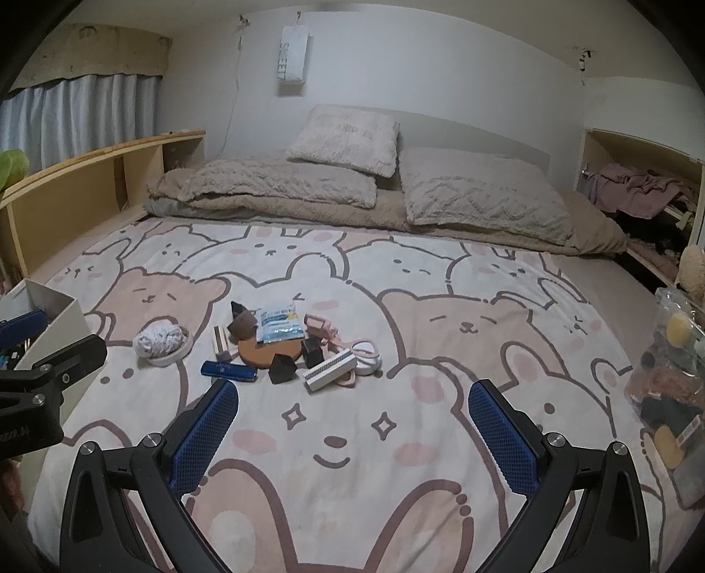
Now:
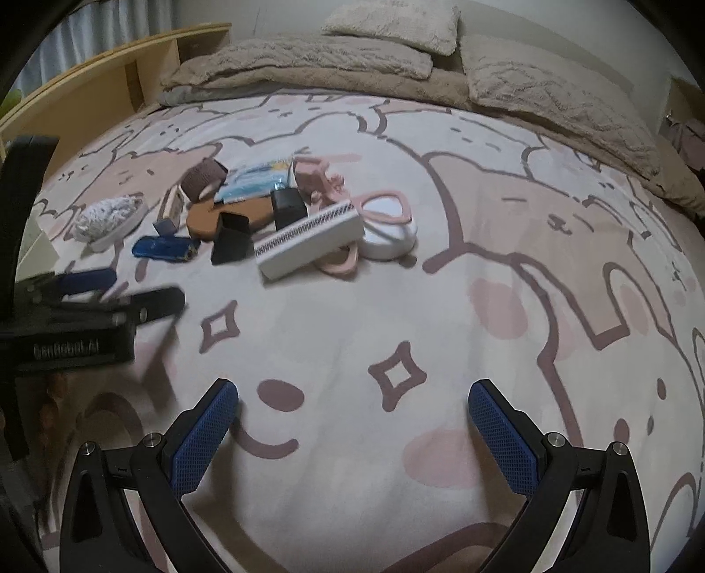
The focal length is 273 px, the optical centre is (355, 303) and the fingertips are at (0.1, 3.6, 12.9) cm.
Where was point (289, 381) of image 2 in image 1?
[338, 435]
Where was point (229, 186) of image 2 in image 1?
[261, 328]
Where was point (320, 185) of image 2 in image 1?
[326, 335]
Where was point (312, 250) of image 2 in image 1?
[333, 376]
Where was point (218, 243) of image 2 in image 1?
[270, 370]
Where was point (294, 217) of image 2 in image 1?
[318, 357]
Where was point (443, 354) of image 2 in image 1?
[402, 414]
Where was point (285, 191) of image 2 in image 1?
[310, 341]
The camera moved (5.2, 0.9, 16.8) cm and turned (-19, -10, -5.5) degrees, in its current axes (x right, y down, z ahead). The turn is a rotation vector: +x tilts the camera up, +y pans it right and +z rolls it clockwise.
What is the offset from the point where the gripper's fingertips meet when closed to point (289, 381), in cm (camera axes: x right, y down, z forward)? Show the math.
Same point in image 1: (338, 435)
Lens distortion: small
Without the rotation = (338, 435) rotated by (19, 10, 5.5) degrees = (378, 336)
Shift in x = 378 - 289 = 89 px
Pixels from centre = 378 - 355 = 23 px
Depth = (focal length · move right - pixels from centre · move ahead) / shift = (273 · 5.2 - 23 · 16.8) / 89 = (1419.6 - 386.4) / 89 = 1033.2 / 89 = 11.6 cm
Right of the camera ≈ -2.9 cm
Down from the camera ≈ 3.5 cm
From the fingertips = (right, down, depth) - fingertips = (-2.9, 3.5, 11.6) - (0.1, 3.6, 12.9) = (-3.0, -0.1, -1.3) cm
Between the fingers? maybe
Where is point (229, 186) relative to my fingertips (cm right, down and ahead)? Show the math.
Same point in image 1: (261, 328)
Lens distortion: too large to triangulate
Estimated depth ≈ 21.3 cm
Right of the camera ≈ -11.4 cm
Down from the camera ≈ -10.7 cm
From the fingertips = (right, down, depth) - fingertips = (-11.4, -10.7, 21.3) - (0.1, 3.6, 12.9) = (-11.5, -14.3, 8.4) cm
Between the fingers? no
